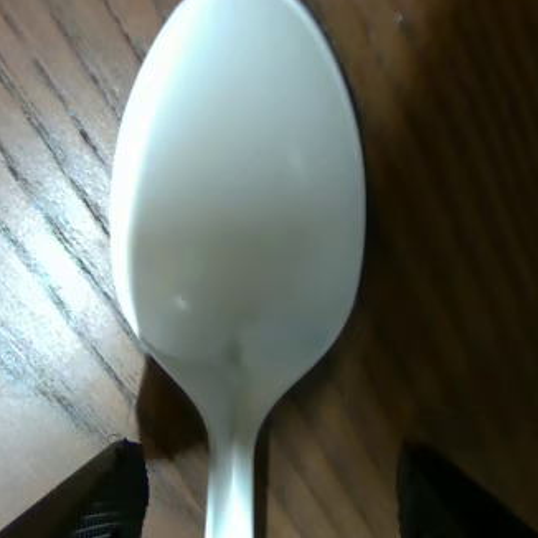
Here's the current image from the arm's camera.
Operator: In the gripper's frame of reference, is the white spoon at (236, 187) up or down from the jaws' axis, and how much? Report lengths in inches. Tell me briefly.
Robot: The gripper should go 2.0 in up.
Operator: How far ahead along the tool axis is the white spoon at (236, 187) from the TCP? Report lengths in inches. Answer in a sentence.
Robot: The remaining forward travel before the fingers are even with the white spoon at (236, 187) is 0.2 in.
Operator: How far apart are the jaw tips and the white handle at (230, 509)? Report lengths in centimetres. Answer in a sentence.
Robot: Measured from the fingertips, the white handle at (230, 509) is 1.5 cm away.
